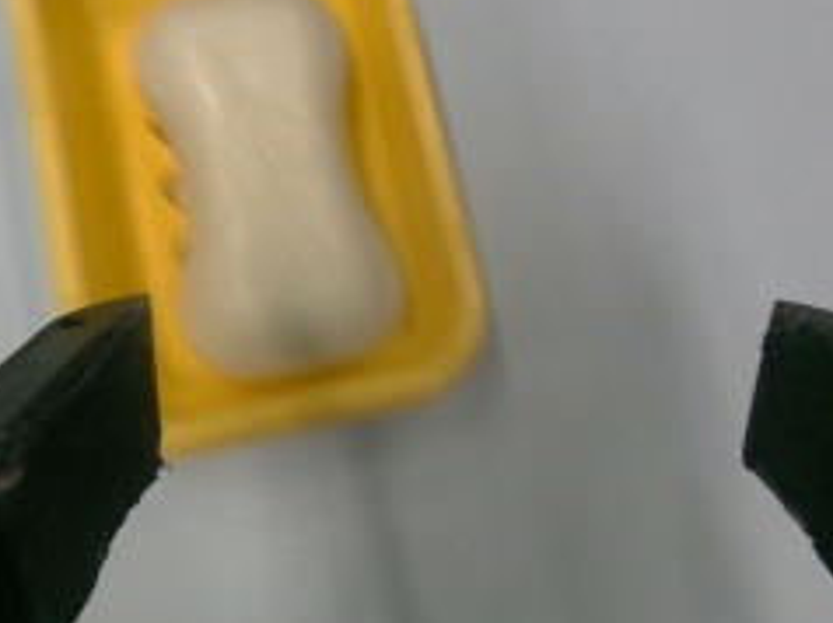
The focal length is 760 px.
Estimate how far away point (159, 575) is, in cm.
18.8
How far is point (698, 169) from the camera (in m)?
0.235
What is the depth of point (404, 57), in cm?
18.3
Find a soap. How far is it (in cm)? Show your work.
Location: (292, 281)
Opposite edges: (181, 195), (353, 164)
Size in the image = √((353 − 181)² + (195 − 164)²) = 175 px
Actual size ≈ 3.9 cm
Depth = focal length × actual size / size in the image = 760 × 3.9 / 175 = 16.9 cm
